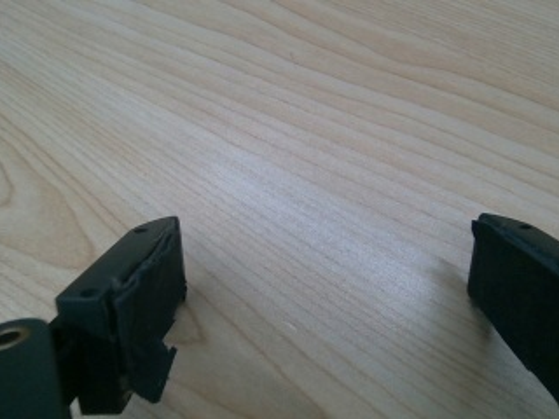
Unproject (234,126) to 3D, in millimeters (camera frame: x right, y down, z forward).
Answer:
(-15, -29, 132)

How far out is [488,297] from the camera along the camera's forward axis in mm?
79

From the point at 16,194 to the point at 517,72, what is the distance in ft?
0.592

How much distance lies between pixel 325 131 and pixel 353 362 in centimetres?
7.4

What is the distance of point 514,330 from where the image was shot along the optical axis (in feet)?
0.235

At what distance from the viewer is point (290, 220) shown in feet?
0.373

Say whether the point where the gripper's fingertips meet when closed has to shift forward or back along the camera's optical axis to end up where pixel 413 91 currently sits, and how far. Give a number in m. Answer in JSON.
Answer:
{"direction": "forward", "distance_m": 0.025}

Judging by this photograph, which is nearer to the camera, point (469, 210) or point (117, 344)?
point (117, 344)

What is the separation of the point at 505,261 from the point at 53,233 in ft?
0.394

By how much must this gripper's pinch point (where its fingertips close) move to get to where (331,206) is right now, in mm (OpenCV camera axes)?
(2, -7, 3)

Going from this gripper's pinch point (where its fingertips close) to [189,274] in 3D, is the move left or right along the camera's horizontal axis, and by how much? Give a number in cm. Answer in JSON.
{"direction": "left", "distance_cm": 3.9}

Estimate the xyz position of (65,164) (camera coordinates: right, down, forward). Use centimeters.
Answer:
(-7.0, -1.5, 12.8)

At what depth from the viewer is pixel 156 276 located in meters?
0.075

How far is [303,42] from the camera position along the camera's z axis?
0.498 feet

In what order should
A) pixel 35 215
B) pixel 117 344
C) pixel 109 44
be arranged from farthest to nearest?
pixel 109 44 → pixel 35 215 → pixel 117 344

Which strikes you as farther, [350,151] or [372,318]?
[350,151]

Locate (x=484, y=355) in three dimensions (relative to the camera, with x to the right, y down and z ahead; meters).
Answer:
(0.052, 0.037, 0.093)

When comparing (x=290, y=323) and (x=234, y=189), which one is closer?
(x=290, y=323)

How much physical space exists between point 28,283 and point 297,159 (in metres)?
0.086

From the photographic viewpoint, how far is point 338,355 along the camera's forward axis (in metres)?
0.095

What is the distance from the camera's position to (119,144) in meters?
0.131

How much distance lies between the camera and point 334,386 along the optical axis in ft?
0.300

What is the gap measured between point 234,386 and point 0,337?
0.171ft

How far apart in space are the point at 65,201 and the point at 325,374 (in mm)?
93

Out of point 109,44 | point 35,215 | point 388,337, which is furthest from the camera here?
point 109,44

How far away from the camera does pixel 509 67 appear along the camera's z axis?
14.1cm

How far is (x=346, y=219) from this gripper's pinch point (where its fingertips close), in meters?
0.007
